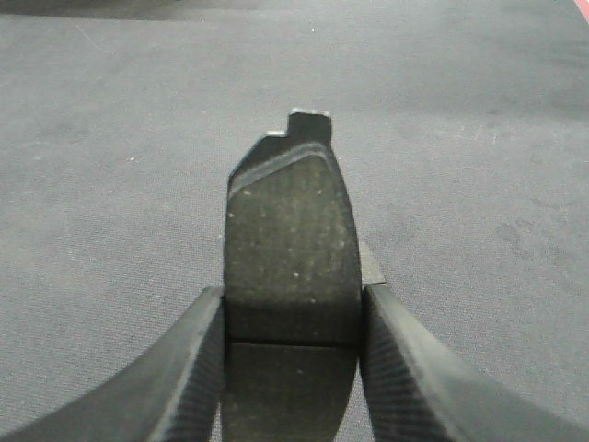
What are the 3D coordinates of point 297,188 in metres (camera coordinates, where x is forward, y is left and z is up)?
(0.108, -0.001, 0.004)

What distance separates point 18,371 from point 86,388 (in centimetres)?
6.0

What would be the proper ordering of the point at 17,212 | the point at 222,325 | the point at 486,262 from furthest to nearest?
the point at 17,212
the point at 486,262
the point at 222,325

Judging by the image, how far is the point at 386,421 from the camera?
0.095m

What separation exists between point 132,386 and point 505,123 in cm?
57.8

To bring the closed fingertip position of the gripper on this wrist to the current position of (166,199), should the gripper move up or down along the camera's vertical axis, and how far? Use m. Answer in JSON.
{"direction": "up", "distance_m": 0.037}

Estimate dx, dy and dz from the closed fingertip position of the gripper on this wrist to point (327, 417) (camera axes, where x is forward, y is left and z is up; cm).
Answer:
(0.0, -0.8, -2.6)

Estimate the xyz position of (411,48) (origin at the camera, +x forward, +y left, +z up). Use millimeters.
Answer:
(727, -185, 251)

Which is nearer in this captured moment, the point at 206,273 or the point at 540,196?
the point at 206,273

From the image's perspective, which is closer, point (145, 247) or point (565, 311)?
point (565, 311)

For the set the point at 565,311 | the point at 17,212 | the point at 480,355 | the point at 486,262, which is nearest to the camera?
the point at 480,355

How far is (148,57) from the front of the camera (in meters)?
0.754

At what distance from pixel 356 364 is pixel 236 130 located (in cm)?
49.5

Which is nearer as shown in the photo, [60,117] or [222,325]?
[222,325]

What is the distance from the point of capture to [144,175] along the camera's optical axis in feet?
1.726

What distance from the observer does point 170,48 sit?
0.777 m

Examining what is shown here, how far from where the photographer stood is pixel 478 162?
1.670 feet

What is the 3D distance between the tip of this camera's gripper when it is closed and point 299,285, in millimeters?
16

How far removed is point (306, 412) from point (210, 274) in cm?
30.6

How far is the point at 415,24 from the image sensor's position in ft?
2.606

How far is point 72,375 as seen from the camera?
13.86 inches

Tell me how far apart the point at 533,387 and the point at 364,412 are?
12.0 centimetres

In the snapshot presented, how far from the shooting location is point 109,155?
0.558 m

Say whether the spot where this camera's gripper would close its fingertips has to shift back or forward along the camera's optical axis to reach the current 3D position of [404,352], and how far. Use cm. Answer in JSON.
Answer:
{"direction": "back", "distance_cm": 3.4}

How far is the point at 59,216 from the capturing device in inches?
18.98

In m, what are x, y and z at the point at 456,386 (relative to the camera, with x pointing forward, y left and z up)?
(0.073, -0.026, -0.029)

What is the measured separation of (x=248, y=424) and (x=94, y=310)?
32.0 centimetres
